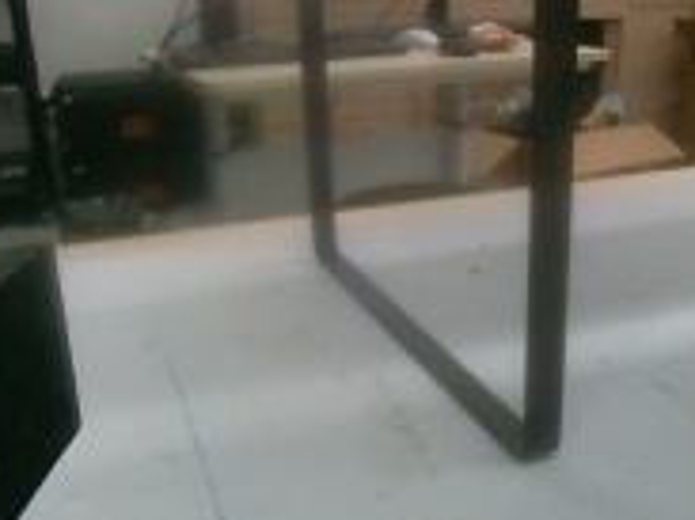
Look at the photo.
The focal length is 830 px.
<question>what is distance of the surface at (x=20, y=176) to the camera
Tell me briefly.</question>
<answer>Looks like 279.2 centimetres.</answer>
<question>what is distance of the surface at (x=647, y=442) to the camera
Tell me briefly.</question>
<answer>Looks like 24.3 centimetres.</answer>
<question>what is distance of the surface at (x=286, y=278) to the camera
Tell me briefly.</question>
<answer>Looks like 38.5 centimetres.</answer>
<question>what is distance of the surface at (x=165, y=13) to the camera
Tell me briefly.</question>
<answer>Looks like 312.8 centimetres.</answer>
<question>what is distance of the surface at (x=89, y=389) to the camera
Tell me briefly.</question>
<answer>Looks like 29.2 centimetres.</answer>
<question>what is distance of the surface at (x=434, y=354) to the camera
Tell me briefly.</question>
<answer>Looks like 30.1 centimetres.</answer>
